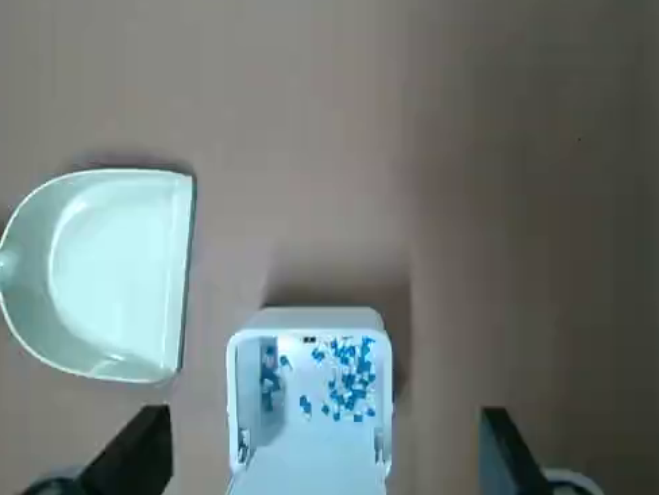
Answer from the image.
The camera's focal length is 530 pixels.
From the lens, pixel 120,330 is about 0.606 metres away.
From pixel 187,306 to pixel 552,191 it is 0.428 metres.
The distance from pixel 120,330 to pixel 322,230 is 0.256 metres.
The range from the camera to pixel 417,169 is 0.570 metres.
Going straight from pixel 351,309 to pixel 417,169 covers 0.168 metres.
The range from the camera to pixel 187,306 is 0.599 metres.
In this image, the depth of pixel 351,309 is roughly 0.566 metres.
